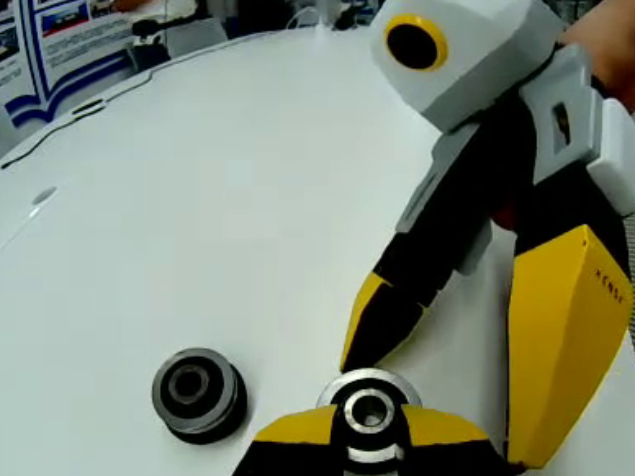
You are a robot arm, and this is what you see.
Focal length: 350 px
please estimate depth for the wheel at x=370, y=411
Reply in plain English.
Roughly 124 mm.
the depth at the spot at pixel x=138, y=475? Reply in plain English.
The spot at pixel x=138, y=475 sits about 115 mm away.
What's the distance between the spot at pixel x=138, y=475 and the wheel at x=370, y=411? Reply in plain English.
Roughly 113 mm.
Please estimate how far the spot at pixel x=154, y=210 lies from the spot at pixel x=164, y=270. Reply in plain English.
About 86 mm, straight-line.
